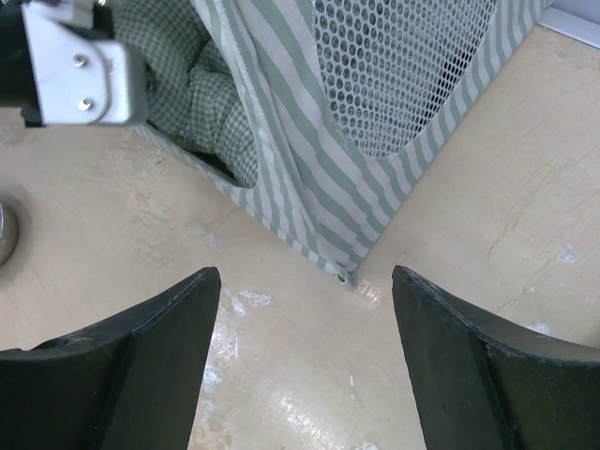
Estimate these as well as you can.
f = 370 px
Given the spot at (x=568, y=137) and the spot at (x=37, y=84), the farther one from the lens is the spot at (x=568, y=137).
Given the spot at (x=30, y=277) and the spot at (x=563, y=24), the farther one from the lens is the spot at (x=30, y=277).
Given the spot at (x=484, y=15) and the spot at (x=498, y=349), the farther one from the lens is the spot at (x=484, y=15).
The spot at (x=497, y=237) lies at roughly 324 millimetres from the camera.
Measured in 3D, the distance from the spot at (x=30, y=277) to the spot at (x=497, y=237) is 509 millimetres.
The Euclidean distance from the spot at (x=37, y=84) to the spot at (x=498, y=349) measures 222 millimetres.
